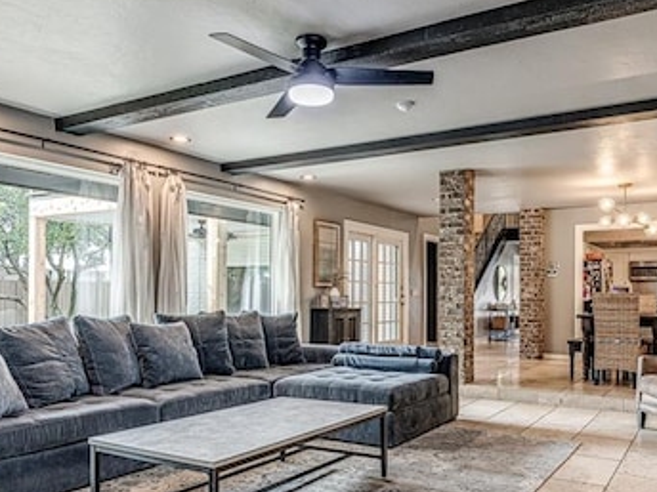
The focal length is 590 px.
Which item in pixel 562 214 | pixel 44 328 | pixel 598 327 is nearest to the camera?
pixel 44 328

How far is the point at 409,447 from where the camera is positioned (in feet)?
13.5

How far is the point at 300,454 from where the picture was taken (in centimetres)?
401

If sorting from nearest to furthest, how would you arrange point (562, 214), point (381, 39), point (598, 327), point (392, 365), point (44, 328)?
point (381, 39) < point (44, 328) < point (392, 365) < point (598, 327) < point (562, 214)

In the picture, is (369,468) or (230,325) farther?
(230,325)

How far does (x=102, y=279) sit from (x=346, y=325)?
3397mm

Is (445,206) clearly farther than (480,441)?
Yes

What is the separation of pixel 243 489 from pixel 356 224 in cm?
573

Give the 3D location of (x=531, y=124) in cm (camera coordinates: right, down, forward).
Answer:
(165, -95, 477)

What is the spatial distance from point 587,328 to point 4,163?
6425mm

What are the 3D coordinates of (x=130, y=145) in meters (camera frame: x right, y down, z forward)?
(-1.81, -0.89, 5.77)

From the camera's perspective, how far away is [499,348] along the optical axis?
11.0 meters

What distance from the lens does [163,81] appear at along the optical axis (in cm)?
425

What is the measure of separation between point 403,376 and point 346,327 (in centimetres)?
327

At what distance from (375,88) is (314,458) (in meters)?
2.59

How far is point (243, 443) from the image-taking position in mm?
2602

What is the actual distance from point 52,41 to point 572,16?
9.22 feet

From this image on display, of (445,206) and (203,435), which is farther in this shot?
(445,206)

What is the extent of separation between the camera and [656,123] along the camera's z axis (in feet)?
15.3

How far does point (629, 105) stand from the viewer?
14.2 ft

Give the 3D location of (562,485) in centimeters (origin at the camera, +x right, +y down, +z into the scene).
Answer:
(139, 141, 322)

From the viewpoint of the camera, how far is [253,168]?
21.7ft

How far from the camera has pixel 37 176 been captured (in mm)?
5217
